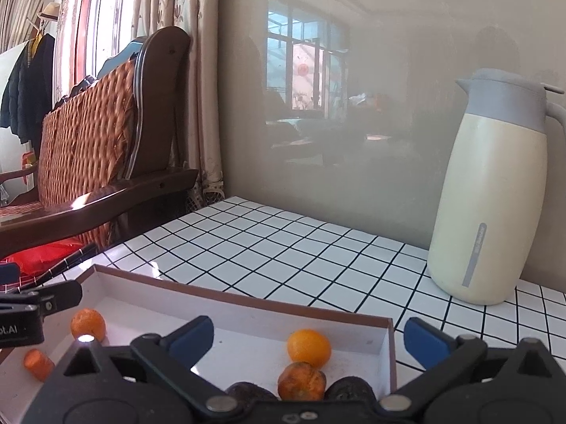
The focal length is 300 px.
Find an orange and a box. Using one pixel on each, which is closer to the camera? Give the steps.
Orange: at (307, 345), depth ≈ 22.7 cm
Box: at (135, 304), depth ≈ 29.0 cm
Comparison: 22.7 < 29.0
Closer: orange
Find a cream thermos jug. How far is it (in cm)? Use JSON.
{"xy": [492, 198], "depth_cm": 26.4}
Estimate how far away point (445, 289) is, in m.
0.336
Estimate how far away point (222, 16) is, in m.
0.496
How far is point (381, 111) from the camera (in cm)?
42.6
